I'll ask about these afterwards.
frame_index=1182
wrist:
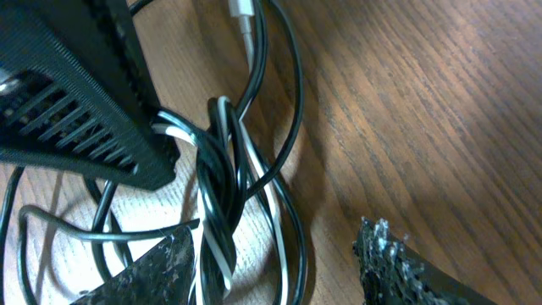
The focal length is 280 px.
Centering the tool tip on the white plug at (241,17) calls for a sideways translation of 0.7 inches left.
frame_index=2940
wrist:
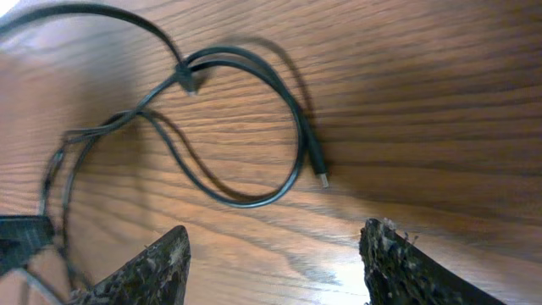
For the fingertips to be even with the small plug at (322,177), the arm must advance 2.3 inches.
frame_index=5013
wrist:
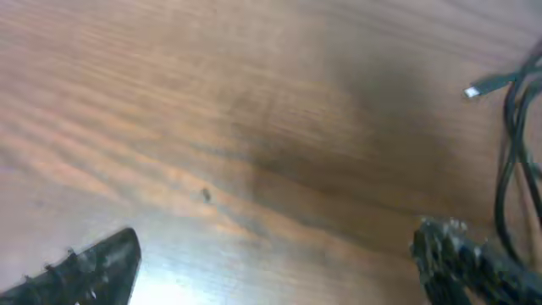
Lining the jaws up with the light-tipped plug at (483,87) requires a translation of 6.8 inches right and 1.0 inches up.
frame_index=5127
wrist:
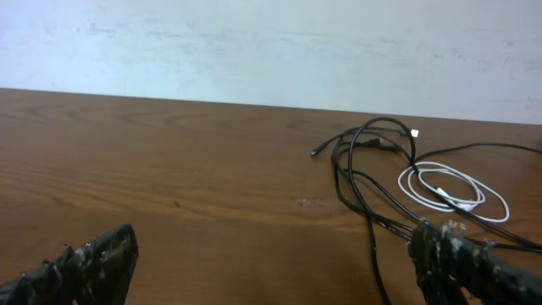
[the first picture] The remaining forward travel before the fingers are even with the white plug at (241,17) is 5.1 inches.
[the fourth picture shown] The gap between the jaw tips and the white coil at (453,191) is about 15.3 inches.
